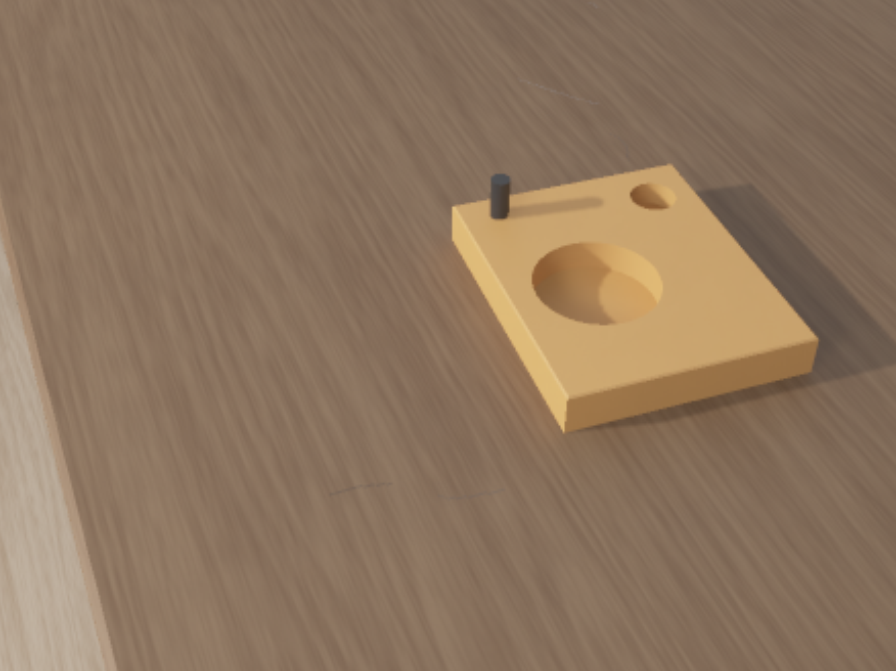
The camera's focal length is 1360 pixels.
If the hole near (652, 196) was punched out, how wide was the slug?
Roughly 0.5 in
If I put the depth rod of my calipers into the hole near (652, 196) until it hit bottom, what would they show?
Roughly 0.3 in
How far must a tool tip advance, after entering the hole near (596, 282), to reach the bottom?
Roughly 0.3 in
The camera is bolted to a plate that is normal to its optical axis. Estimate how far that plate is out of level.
Roughly 49 degrees
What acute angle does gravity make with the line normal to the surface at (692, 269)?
Roughly 0 degrees
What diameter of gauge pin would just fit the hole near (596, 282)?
Roughly 1.3 in
